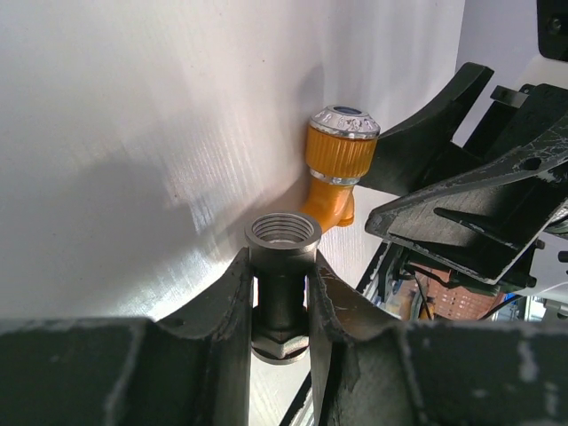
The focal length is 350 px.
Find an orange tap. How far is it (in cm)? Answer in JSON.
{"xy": [342, 132], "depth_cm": 17.3}
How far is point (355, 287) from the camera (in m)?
0.362
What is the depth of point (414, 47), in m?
0.337
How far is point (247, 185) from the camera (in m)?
0.161
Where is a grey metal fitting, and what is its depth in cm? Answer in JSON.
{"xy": [295, 239], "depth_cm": 12.0}
